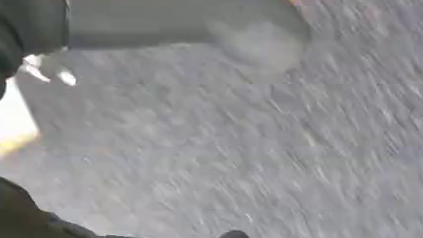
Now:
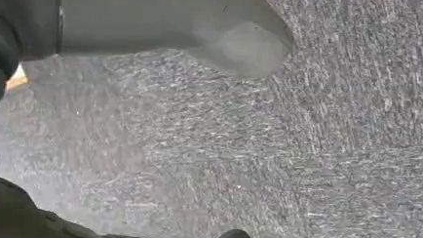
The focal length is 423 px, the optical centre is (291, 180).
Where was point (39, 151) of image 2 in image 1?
[50, 202]
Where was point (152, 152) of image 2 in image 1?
[160, 191]
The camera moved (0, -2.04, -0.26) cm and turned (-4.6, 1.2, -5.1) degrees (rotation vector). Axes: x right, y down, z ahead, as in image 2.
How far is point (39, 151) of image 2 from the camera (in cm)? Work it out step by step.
In image 1: (50, 202)
Lens distortion: small
Without the rotation = (50, 202) rotated by (4.6, -1.2, 5.1) degrees = (38, 146)
Shift in y = 146 - 151 = -5 px, too small to triangulate
Estimated depth ~ 162.7 cm
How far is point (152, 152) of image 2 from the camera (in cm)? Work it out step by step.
In image 1: (160, 191)
Lens distortion: small
Without the rotation = (160, 191) rotated by (4.6, -1.2, 5.1) degrees = (151, 145)
Shift in y = 145 - 152 = -7 px, too small to triangulate
Estimated depth ~ 117.6 cm
